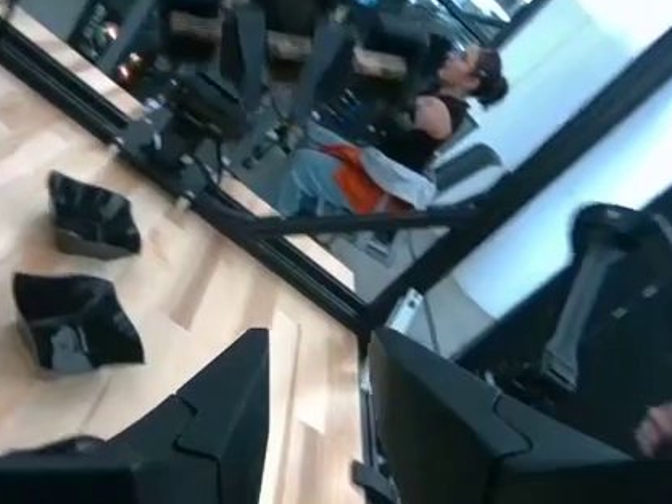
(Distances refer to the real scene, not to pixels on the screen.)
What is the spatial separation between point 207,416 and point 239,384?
1.1 cm

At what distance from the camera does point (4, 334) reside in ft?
1.16

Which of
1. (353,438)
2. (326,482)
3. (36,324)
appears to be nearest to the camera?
(36,324)

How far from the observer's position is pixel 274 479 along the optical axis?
44.6cm

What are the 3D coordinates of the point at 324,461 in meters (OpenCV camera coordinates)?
(-0.012, 0.207, 0.513)

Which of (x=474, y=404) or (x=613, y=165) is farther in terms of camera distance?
(x=613, y=165)

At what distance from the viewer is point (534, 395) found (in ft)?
2.59

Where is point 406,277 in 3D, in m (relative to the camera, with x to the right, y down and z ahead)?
(0.094, 0.036, 0.730)

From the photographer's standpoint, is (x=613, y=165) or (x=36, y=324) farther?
(x=613, y=165)

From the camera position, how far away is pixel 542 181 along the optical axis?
66.5 cm

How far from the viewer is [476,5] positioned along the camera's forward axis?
13.957ft

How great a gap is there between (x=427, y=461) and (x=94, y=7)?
2.91 metres

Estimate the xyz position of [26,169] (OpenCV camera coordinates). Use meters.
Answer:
(-0.316, -0.084, 0.502)

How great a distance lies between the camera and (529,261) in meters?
3.78

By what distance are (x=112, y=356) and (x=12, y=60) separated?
458 mm

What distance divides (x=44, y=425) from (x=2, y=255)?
0.523 feet

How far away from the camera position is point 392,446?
0.307ft

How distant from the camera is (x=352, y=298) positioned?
80.0cm

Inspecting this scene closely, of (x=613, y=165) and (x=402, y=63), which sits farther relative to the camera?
(x=613, y=165)

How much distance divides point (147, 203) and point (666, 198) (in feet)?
9.23

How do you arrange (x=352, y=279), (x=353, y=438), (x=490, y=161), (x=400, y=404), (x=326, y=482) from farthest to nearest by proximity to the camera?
(x=490, y=161) > (x=352, y=279) > (x=353, y=438) > (x=326, y=482) > (x=400, y=404)

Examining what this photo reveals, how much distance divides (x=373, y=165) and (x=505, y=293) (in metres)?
2.26

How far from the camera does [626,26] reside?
13.348ft
